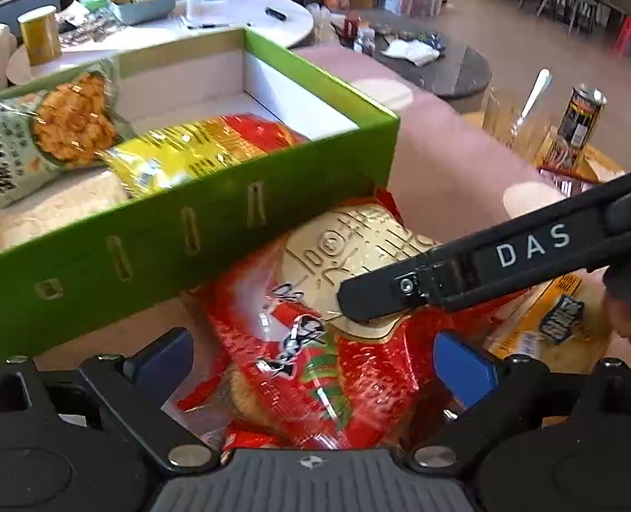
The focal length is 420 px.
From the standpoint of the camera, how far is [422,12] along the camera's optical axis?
2.464 m

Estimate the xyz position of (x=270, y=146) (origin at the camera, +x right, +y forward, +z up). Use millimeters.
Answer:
(-28, 253, 67)

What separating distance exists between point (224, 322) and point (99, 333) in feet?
0.249

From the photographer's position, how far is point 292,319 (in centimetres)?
16.8

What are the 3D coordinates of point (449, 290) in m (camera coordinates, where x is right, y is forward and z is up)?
(0.041, 0.125, -0.011)

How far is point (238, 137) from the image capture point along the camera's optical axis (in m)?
0.253

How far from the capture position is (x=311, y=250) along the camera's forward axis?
18.9 cm

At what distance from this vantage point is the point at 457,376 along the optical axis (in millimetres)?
113

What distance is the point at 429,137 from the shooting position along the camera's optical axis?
0.344m

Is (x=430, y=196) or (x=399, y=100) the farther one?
(x=399, y=100)

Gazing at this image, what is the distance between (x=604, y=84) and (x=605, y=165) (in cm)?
266.6

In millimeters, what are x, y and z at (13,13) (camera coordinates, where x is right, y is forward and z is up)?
(-1525, 1429, 1199)

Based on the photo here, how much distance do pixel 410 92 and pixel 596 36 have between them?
4819 millimetres

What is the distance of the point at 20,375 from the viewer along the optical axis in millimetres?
75

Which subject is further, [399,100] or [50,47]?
[50,47]

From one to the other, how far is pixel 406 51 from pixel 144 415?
107.4 cm

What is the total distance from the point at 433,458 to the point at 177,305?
177 millimetres

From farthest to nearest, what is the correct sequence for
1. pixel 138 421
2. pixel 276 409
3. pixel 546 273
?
pixel 276 409 → pixel 546 273 → pixel 138 421

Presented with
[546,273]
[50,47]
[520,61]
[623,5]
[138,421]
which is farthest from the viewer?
[623,5]

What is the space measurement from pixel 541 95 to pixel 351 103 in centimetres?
34.8

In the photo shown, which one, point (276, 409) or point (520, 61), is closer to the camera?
point (276, 409)

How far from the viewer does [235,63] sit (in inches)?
14.01

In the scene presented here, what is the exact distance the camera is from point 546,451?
0.191 ft
